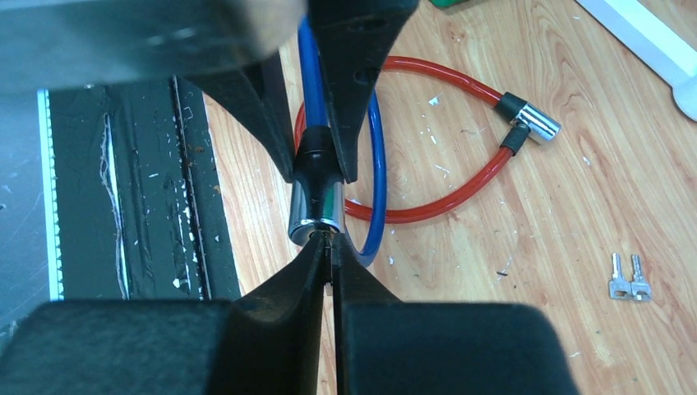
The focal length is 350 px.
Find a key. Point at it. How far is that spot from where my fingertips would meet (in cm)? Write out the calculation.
Where the fingertips would meet: pixel (331, 242), depth ≈ 14.9 cm
Key: pixel (620, 288), depth ≈ 31.3 cm
Ahead = object depth − fingertip depth = 31.3 − 14.9 = 16.4 cm
Right of the fingertips ≈ 25.3 cm
Down from the fingertips ≈ 6.4 cm
Straight-line distance = √(ahead² + right² + down²) = √(16.4² + 25.3² + 6.4²) = 30.8 cm
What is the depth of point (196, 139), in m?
0.348
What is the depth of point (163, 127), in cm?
34.6
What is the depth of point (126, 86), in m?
0.353
